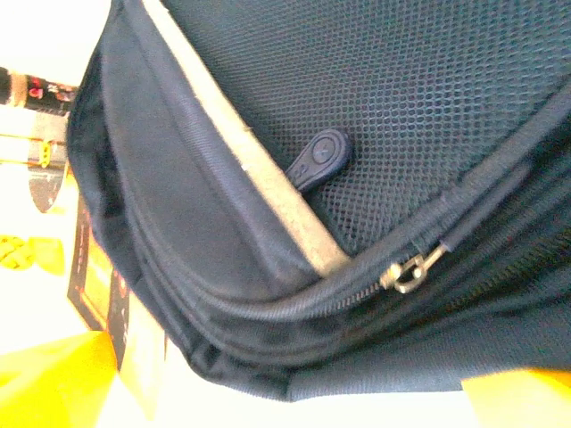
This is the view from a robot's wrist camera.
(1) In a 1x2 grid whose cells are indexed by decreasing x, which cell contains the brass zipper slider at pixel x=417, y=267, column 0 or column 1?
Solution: Column 0
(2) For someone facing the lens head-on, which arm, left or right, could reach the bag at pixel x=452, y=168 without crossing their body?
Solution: Left
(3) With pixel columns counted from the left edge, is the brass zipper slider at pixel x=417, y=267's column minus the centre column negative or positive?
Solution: Positive
